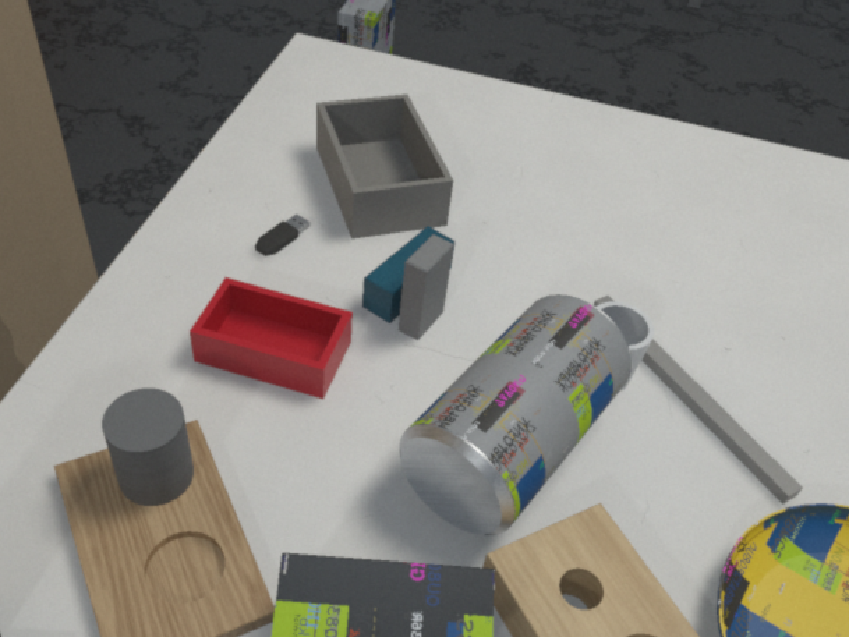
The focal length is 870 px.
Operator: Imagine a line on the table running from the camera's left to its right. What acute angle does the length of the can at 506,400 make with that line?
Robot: 53°
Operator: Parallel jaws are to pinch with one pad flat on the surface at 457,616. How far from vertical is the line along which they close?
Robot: 20°
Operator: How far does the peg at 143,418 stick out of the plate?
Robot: 4.5 cm
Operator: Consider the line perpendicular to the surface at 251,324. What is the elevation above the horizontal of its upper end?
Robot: 89°
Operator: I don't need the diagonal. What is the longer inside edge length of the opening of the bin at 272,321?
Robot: 6.8 cm
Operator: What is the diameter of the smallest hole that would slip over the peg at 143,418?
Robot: 3.6 cm
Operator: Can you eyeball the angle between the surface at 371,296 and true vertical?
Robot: 0°
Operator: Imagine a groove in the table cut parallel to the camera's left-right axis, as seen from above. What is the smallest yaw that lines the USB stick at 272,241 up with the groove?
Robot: 54°
